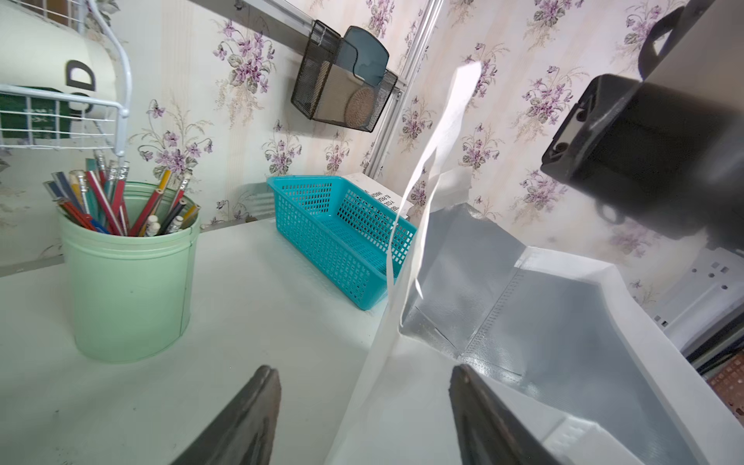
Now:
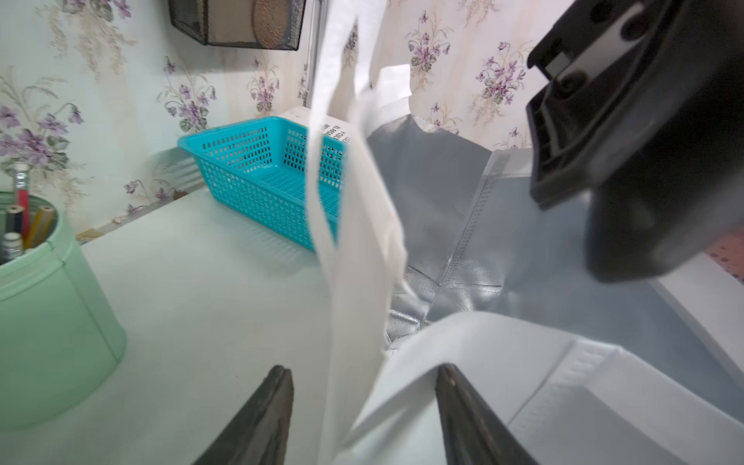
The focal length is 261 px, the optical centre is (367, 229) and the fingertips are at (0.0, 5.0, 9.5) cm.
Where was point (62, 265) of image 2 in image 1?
[189, 246]
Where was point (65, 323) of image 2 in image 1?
[171, 289]
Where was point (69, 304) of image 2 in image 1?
[178, 277]
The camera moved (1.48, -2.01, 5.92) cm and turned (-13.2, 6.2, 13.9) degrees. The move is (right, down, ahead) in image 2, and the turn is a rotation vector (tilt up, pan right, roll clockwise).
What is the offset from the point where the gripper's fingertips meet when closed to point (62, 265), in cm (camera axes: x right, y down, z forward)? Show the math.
Same point in image 1: (189, 246)
Lens distortion: small
Corrected for the turn = (189, 246) rotated by (13.2, -6.2, -13.9) degrees = (149, 234)
Parallax in x = 149 - 62 = 87 px
Pixels from centre = 149 - 367 = -218 px
Depth = (focal length · move right - pixels from centre · move ahead) / parallax = (261 · 1.48 - (-218) · 5.92) / 87 = (386.28 - (-1290.56)) / 87 = 1676.84 / 87 = 19.3 cm
Right of the camera ≈ -22.6 cm
Down from the camera ≈ 2.5 cm
Offset = (right, down, depth) - fingertips = (-22.6, 2.5, 19.3) - (0.0, 5.0, 9.5) = (-22.6, -2.5, 9.8) cm
Between the fingers? no
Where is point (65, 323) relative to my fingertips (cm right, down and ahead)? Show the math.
Same point in image 1: (171, 289)
Lens distortion: small
Corrected for the turn = (171, 289) rotated by (13.2, -6.2, -13.9) degrees = (149, 281)
Parallax in x = 149 - 65 = 84 px
Pixels from centre = 149 - 367 = -218 px
Depth = (focal length · move right - pixels from centre · move ahead) / parallax = (261 · 1.48 - (-218) · 5.92) / 84 = (386.28 - (-1290.56)) / 84 = 1676.84 / 84 = 20.0 cm
Right of the camera ≈ -23.2 cm
Down from the camera ≈ 6.8 cm
Offset = (right, down, depth) - fingertips = (-23.2, 6.8, 20.0) - (0.0, 5.0, 9.5) = (-23.2, 1.8, 10.5) cm
Between the fingers? no
